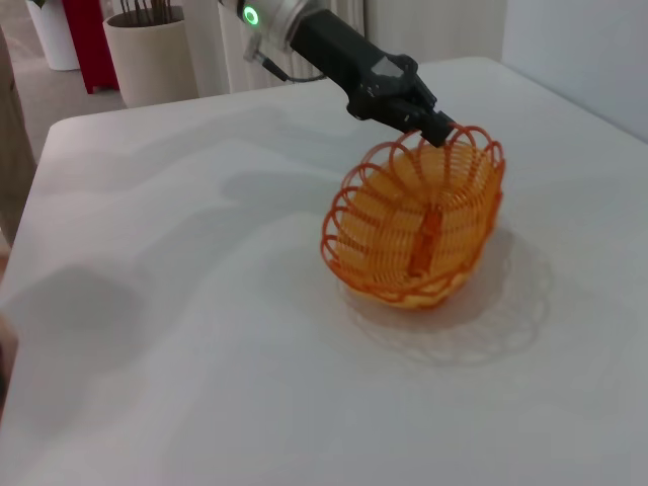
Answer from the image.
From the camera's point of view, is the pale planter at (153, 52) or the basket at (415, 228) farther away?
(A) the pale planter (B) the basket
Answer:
(A)
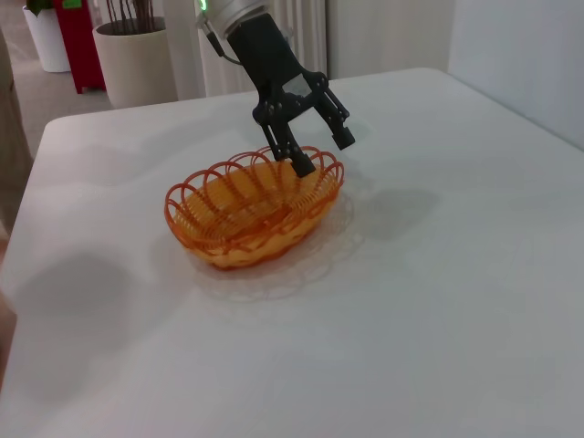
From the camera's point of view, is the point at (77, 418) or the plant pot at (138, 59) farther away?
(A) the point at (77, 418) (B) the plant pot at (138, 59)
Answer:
(B)
